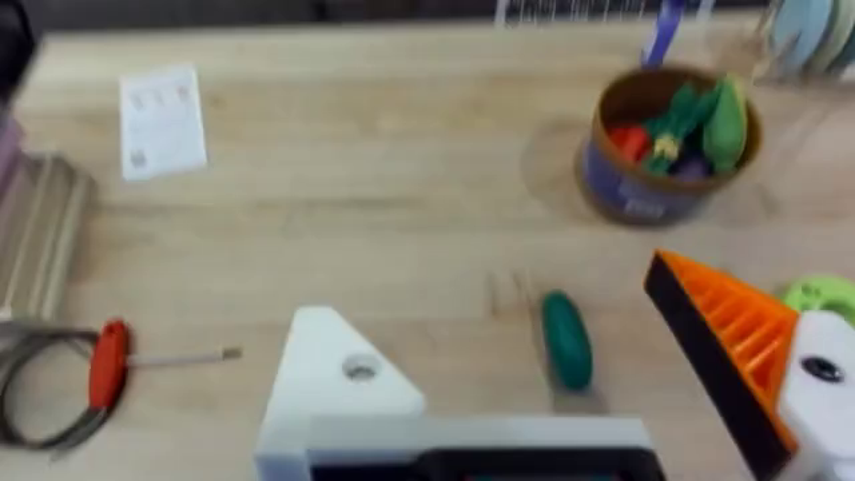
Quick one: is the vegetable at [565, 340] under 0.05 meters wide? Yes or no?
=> yes
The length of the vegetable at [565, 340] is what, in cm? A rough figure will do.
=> 9 centimeters
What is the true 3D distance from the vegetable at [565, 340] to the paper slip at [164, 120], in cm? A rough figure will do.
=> 51 centimeters
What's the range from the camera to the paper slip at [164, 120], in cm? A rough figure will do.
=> 58 centimeters
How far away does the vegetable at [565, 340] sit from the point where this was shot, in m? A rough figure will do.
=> 0.40 meters
